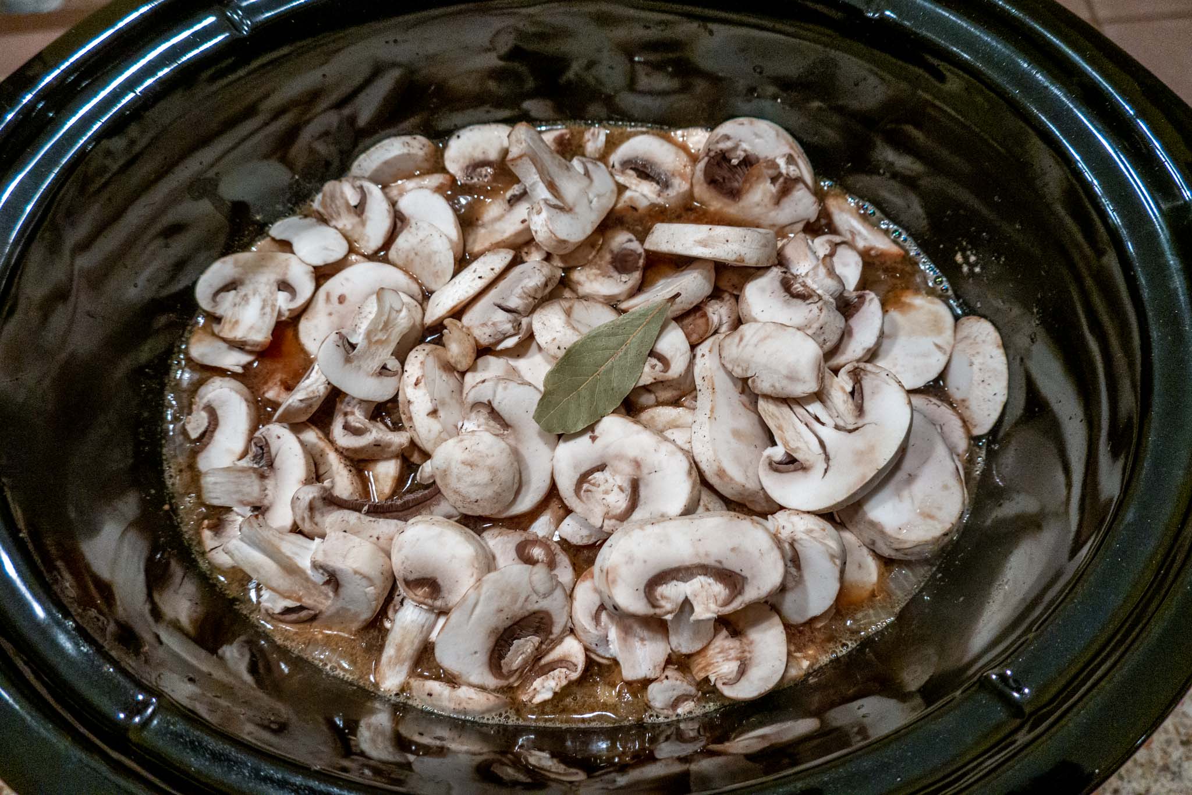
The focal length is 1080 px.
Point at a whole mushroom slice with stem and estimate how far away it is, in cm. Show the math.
Pixel: (428, 589)
Edge pixels: (385, 690), (454, 522)
Apparent span = sqrt((454 - 385)^2 + (690 - 522)^2) = 182 px
Physical span: about 5.4 cm
Distance = focal length * physical span / apparent span = 1080 * 5.4 / 182 = 32.0 cm
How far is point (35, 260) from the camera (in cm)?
31.8
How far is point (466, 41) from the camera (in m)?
0.370
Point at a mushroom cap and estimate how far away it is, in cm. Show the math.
Pixel: (689, 564)
Edge pixels: (593, 576), (782, 557)
Apparent span = sqrt((782 - 593)^2 + (576 - 557)^2) = 190 px
Physical span: about 5.3 cm
Distance = focal length * physical span / apparent span = 1080 * 5.3 / 190 = 30.1 cm
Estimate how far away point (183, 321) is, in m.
0.388
